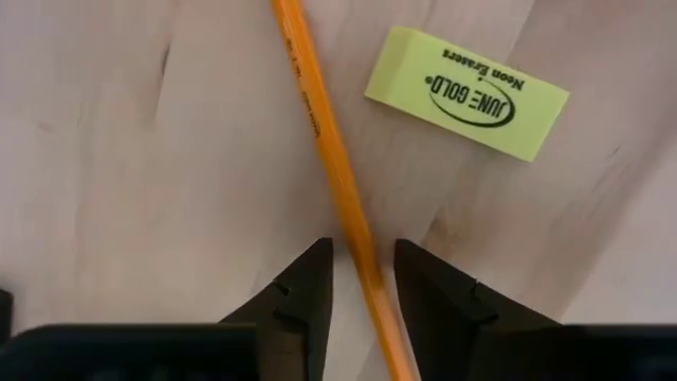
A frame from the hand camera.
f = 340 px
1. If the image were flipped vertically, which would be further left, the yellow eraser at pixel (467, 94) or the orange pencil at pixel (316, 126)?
the orange pencil
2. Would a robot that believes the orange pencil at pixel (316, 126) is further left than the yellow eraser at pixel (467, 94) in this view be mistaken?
no
